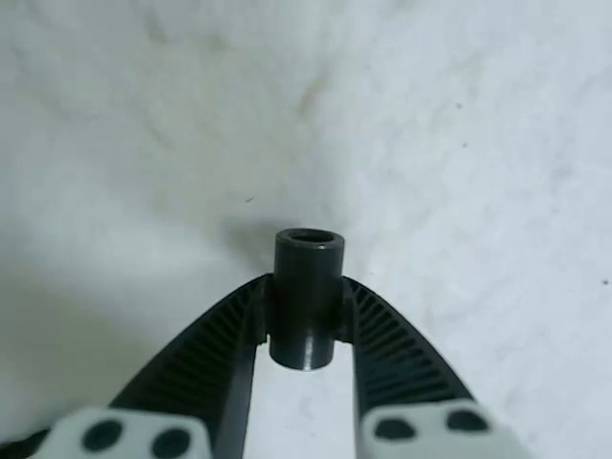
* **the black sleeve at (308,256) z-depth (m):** 0.115
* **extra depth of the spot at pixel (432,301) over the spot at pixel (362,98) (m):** 0.023
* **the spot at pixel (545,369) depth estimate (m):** 0.158
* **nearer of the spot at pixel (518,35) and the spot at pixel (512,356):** spot at pixel (518,35)
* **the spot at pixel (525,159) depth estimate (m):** 0.131
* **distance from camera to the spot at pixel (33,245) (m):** 0.137
